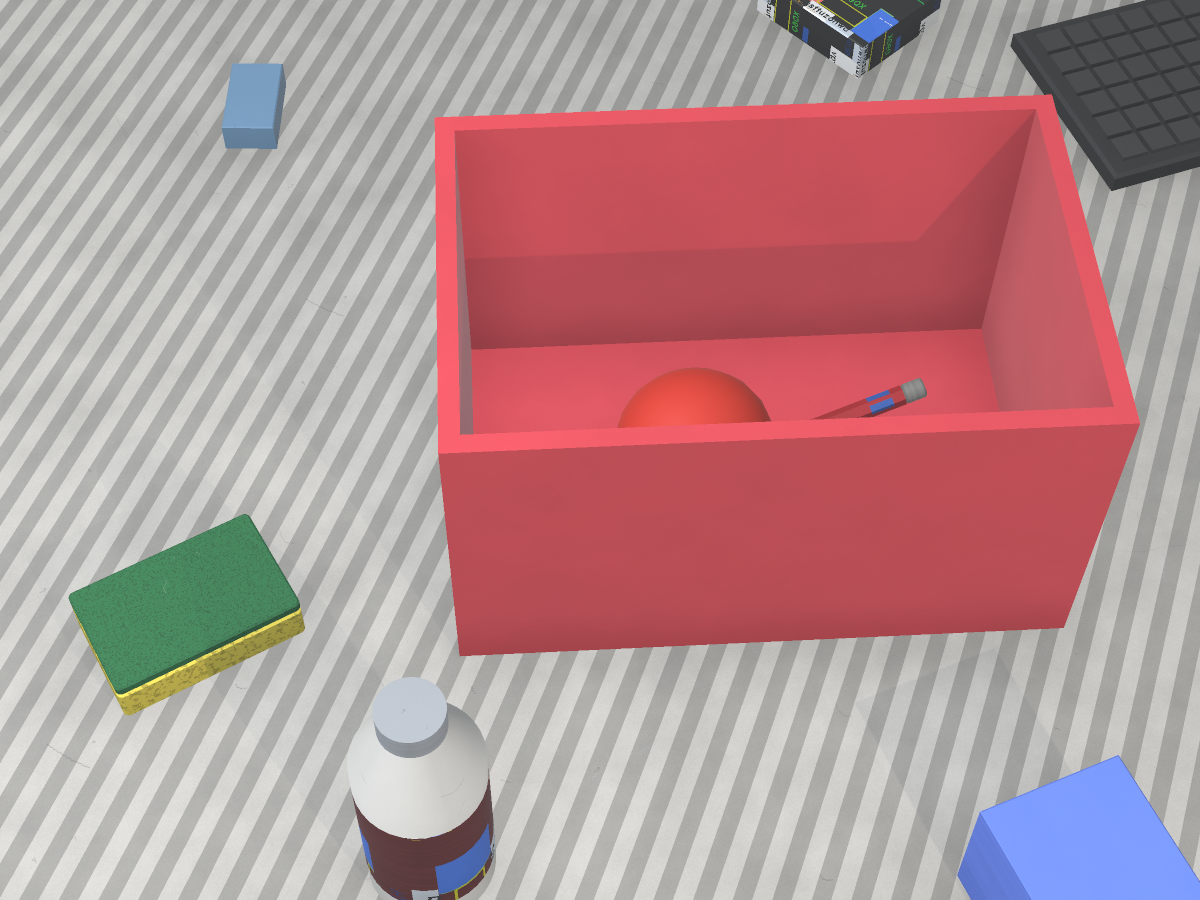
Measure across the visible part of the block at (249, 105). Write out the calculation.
Actual span ≈ 3.4 cm
Endpoints: (226, 102), (282, 110)
Span in the image = sqrt((282 - 226)^2 + (110 - 102)^2) = 57 px
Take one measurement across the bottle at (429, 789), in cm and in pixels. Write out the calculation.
Actual span ≈ 5.7 cm
Endpoints: (352, 796), (489, 784)
Span in the image = sqrt((489 - 352)^2 + (796 - 784)^2) = 138 px
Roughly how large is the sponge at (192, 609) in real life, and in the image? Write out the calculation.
Actual span ≈ 9.6 cm
Endpoints: (95, 656), (279, 568)
Span in the image = sqrt((279 - 95)^2 + (656 - 568)^2) = 204 px
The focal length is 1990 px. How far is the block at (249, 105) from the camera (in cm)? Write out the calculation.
Depth = focal length * actual span / span in the image = 1990 * 3.4 / 57 = 118.7 cm
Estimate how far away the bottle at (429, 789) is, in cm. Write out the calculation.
Depth = focal length * actual span / span in the image = 1990 * 5.7 / 138 = 82.2 cm
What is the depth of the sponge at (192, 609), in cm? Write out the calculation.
Depth = focal length * actual span / span in the image = 1990 * 9.6 / 204 = 93.6 cm
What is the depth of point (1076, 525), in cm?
91.4
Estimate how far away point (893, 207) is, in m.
1.015
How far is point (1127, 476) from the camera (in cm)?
104.4
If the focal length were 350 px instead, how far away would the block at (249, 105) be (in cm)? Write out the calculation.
Depth = focal length * actual span / span in the image = 350 * 3.4 / 57 = 20.9 cm
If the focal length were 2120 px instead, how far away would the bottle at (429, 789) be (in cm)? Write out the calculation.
Depth = focal length * actual span / span in the image = 2120 * 5.7 / 138 = 87.6 cm
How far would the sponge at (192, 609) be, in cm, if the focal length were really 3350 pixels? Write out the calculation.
Depth = focal length * actual span / span in the image = 3350 * 9.6 / 204 = 157.6 cm
